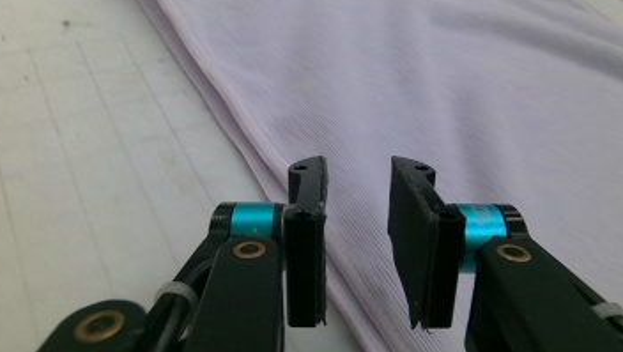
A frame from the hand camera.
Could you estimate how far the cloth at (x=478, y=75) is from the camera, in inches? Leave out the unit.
9.3
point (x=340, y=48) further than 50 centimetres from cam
No
